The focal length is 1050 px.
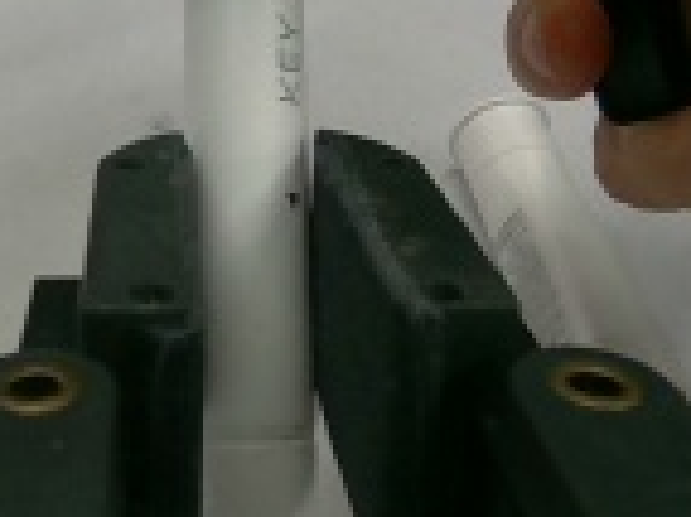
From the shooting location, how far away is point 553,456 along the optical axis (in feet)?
0.217

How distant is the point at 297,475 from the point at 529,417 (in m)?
0.027

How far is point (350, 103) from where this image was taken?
0.304m

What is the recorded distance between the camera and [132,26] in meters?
0.298

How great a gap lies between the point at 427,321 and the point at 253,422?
0.073ft

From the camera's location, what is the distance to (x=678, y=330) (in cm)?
28.0

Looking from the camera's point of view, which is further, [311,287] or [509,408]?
[311,287]

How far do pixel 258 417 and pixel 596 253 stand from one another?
0.175 metres

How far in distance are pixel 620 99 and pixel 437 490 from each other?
0.108m

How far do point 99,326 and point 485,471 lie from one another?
0.029 metres

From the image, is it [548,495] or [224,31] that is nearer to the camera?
[548,495]

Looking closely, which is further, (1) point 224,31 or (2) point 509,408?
(1) point 224,31

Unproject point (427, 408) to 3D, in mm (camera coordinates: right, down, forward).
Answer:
(5, 10, 76)

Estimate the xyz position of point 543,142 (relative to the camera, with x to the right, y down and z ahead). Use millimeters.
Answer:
(49, -30, 277)

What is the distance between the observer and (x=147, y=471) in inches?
2.91

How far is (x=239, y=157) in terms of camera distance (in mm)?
93

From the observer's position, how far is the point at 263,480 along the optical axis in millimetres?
89

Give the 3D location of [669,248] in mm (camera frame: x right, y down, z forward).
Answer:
(86, -4, 305)

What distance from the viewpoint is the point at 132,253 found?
0.260ft

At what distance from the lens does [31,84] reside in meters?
0.264
